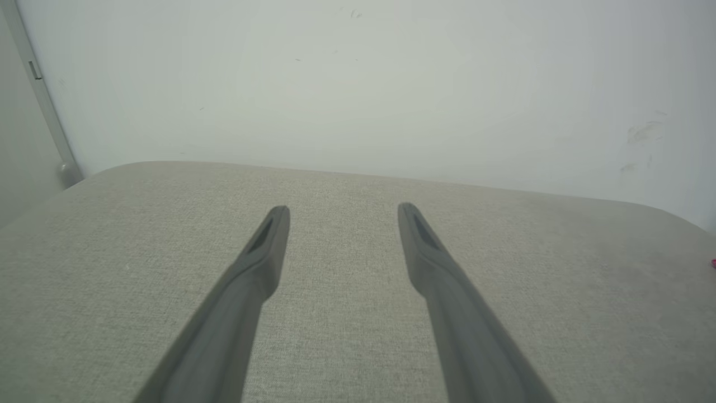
The camera is separated from the spot at pixel (505, 112) by 24.4 inches.
Relative to the camera, the spot at pixel (236, 182) is deeper than the spot at pixel (637, 352) by 7.3 inches.
The spot at pixel (91, 286) has a depth from the camera of 8.9 inches.
The camera is separated from the spot at pixel (471, 54) by 22.1 inches.
The estimated depth of the spot at pixel (620, 216) from the camera is 17.7 inches.
Measured from the camera, the spot at pixel (640, 15) is 20.8 inches away.
A string stretched from the spot at pixel (637, 352) to the spot at pixel (505, 112) would measure 20.3 inches.
